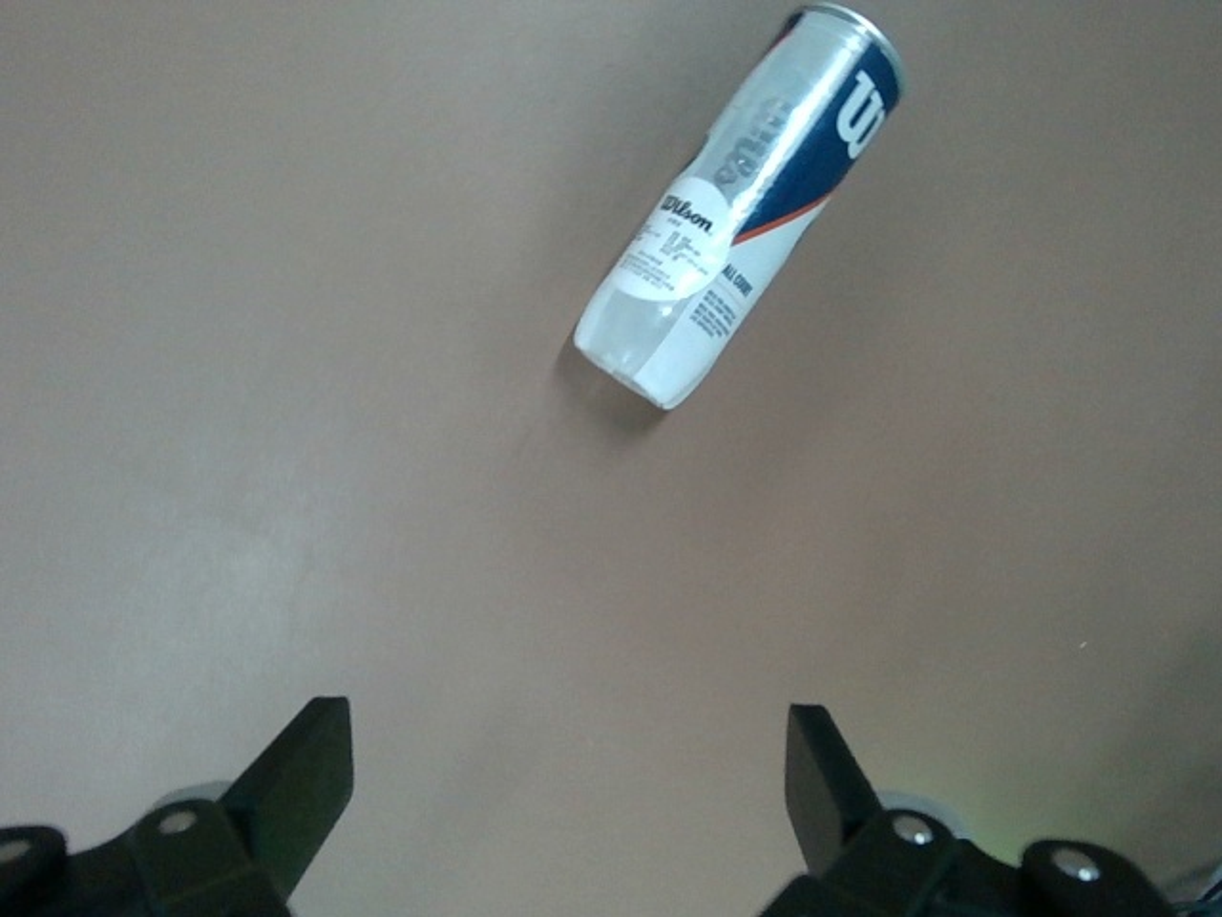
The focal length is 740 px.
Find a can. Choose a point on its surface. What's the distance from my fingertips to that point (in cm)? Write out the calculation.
Where the fingertips would meet: pixel (570, 746), depth ~ 16.4 cm
Can: pixel (701, 258), depth ~ 37.0 cm
Forward = object depth - fingertip depth = 37.0 - 16.4 = 20.6 cm
Right of the fingertips ~ 5.3 cm
Down from the fingertips ~ -16.6 cm
Total distance = sqrt(forward**2 + right**2 + down**2) = sqrt(20.6**2 + 5.3**2 + (-16.6)**2) = 27.0 cm
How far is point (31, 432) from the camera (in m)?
0.385
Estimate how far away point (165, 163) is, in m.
0.374
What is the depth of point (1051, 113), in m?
0.474
